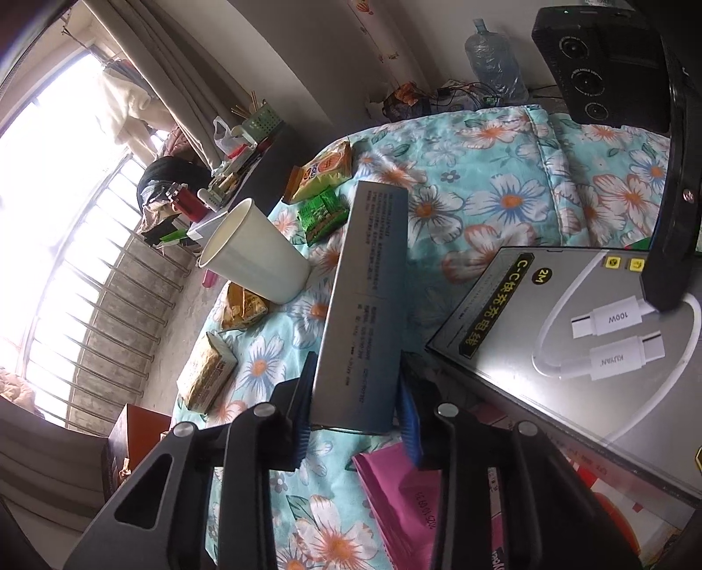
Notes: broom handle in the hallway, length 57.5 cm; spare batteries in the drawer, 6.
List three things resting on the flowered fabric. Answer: White cup, snack packets, cable box
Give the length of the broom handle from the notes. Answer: 57.5 cm
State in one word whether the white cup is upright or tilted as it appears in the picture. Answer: Tilted
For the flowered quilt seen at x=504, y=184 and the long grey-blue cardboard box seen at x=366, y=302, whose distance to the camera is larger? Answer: the flowered quilt
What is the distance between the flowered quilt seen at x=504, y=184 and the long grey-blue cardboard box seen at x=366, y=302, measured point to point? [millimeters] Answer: approximately 166mm
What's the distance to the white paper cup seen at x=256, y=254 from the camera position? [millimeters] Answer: approximately 202mm
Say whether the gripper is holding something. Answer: Yes, it is
